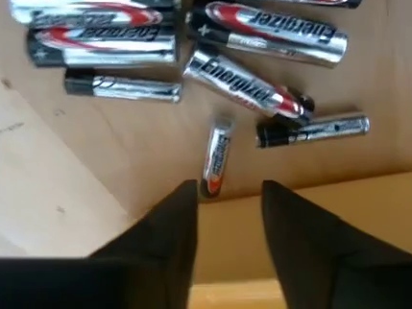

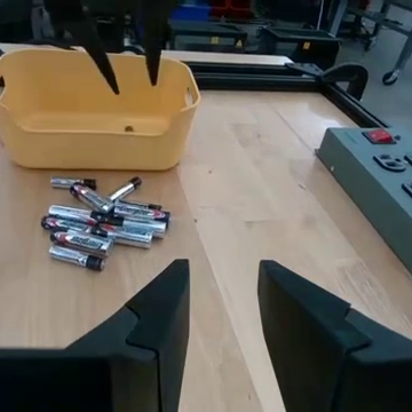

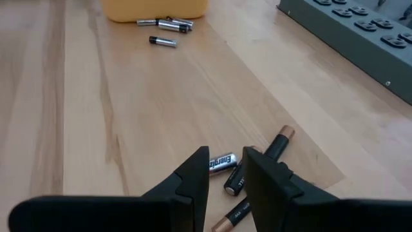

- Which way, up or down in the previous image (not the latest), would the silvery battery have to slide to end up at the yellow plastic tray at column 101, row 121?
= up
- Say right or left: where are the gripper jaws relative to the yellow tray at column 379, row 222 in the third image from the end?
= left
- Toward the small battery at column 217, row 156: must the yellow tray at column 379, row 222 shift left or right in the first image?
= left
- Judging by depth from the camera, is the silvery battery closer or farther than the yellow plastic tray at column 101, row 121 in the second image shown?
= closer
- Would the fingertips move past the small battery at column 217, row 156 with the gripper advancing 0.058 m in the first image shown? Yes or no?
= Yes
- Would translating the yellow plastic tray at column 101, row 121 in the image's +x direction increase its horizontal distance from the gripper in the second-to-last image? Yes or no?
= No
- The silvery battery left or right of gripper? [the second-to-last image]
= left
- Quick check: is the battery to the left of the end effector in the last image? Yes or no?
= Yes
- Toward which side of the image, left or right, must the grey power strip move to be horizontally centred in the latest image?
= left
